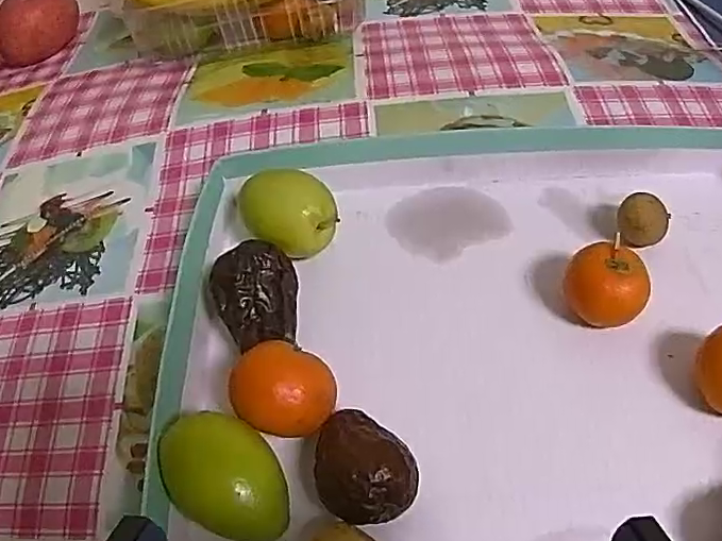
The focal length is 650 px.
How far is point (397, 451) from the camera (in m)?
0.215
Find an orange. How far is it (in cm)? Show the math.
Location: (283, 390)
Edge pixels: (234, 365), (329, 415)
Size in the image = sqrt((329 - 234)**2 + (415 - 365)**2) = 107 px
True size ~ 3.9 cm
Depth = focal length * true size / size in the image = 650 * 3.9 / 107 = 23.7 cm
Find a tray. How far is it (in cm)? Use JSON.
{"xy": [543, 428], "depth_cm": 24.4}
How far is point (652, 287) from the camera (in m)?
0.277
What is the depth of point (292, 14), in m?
0.392
